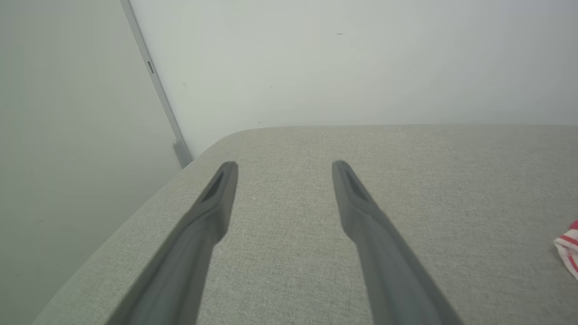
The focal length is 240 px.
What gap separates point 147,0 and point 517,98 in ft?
3.36

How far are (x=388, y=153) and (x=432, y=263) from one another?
185 mm

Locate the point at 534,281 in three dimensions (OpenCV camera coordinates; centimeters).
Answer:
(19.6, 9.6, 17.8)

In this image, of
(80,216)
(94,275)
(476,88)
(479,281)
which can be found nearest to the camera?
(479,281)

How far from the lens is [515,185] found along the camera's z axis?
25.9 cm

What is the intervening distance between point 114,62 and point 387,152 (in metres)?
0.77

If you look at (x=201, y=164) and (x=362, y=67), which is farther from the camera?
(x=362, y=67)

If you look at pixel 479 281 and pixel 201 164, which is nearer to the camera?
pixel 479 281

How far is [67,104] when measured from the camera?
0.57 m

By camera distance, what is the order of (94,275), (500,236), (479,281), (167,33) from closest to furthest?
1. (479,281)
2. (500,236)
3. (94,275)
4. (167,33)

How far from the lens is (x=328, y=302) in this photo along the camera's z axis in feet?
0.66

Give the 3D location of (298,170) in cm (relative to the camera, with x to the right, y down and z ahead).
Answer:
(1.5, 1.1, 36.4)

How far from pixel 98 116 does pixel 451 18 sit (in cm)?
90.9

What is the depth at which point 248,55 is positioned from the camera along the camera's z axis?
0.68 metres

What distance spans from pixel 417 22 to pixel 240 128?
1.940ft

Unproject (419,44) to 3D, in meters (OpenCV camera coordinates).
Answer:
(0.304, -0.275, 0.528)

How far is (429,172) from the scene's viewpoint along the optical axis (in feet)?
1.00

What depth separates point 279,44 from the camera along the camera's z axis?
2.066ft

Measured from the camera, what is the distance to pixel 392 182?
0.30 metres

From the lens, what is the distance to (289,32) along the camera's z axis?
0.61 metres

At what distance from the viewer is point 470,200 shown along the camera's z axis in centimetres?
25.4

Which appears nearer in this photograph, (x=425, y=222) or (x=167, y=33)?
(x=425, y=222)

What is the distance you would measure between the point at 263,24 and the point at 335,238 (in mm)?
589
